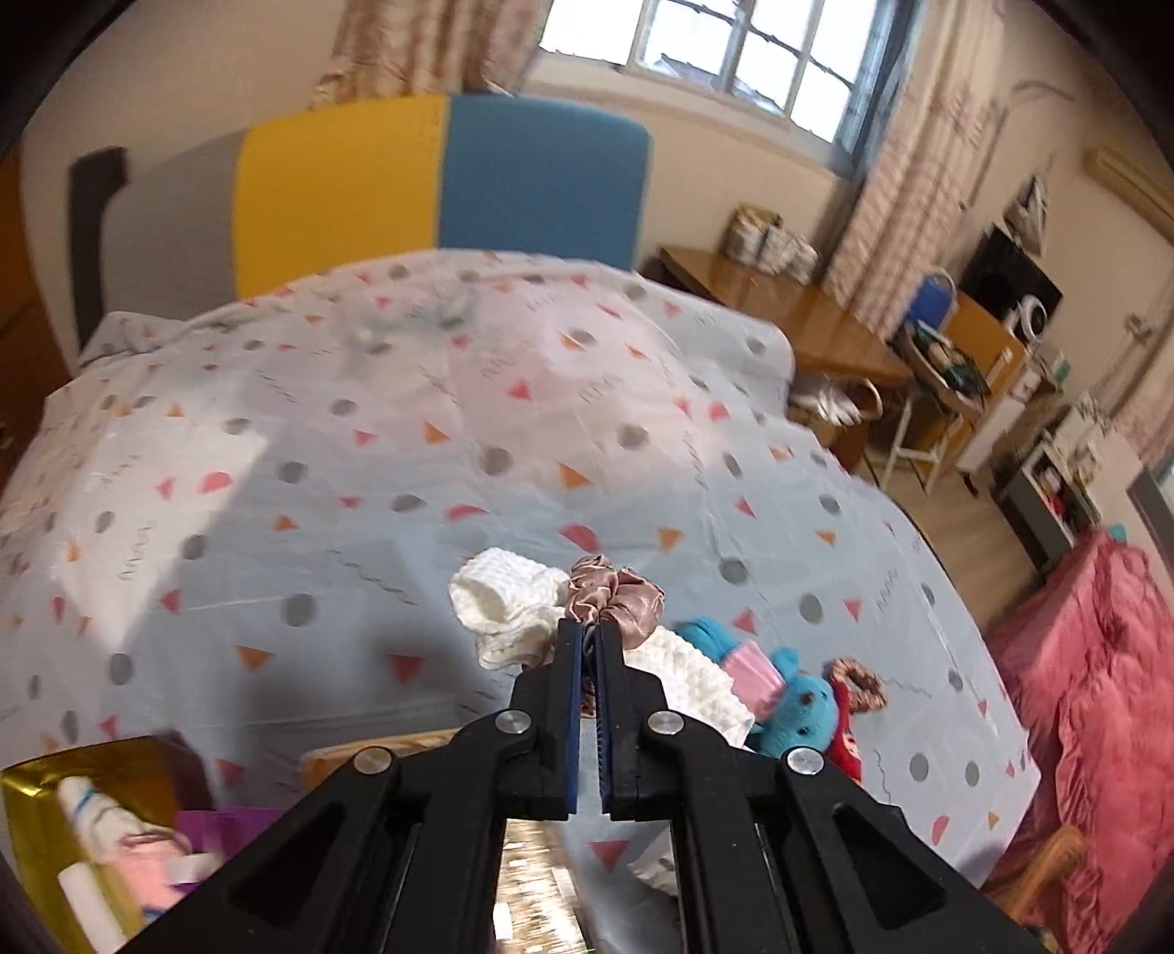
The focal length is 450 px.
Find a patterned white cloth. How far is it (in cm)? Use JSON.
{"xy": [507, 597], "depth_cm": 13.2}
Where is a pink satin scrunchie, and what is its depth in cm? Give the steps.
Position in the image: (601, 591)
Endpoints: (569, 574), (656, 626)
Apparent span = √((656 - 569)² + (626 - 574)²) = 101 px
Actual span ≈ 3.2 cm
Distance = focal length × actual span / apparent span = 450 × 3.2 / 101 = 14.3 cm
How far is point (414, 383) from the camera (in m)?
0.504
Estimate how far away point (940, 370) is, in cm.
110.4
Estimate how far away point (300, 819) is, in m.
0.046
